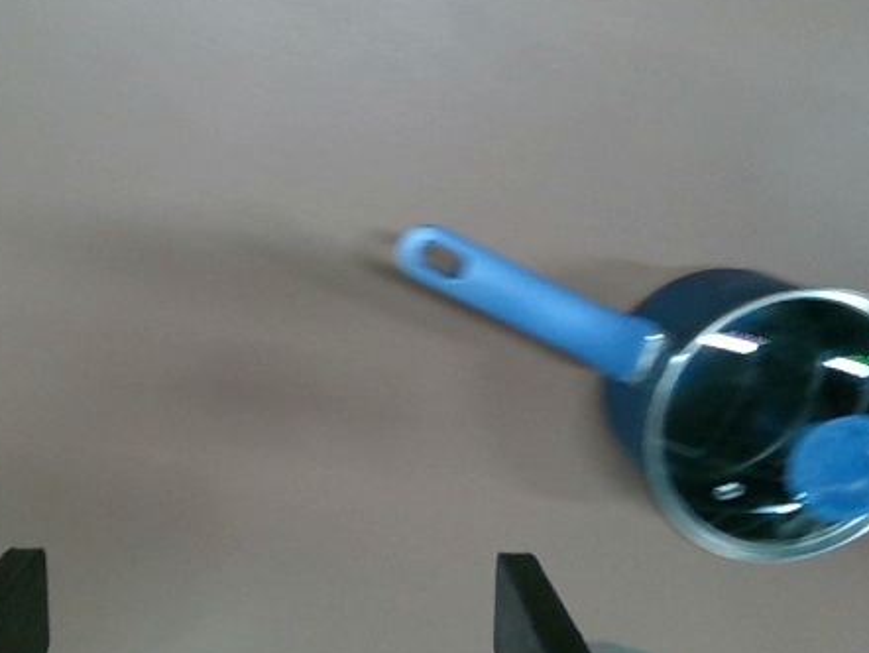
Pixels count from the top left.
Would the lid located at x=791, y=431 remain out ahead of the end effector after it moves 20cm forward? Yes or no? yes
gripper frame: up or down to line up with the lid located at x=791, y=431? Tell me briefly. Move the gripper down.
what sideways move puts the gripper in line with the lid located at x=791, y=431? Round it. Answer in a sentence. The lateral shift required before the jaws line up with the lid located at x=791, y=431 is 0.29m to the right.
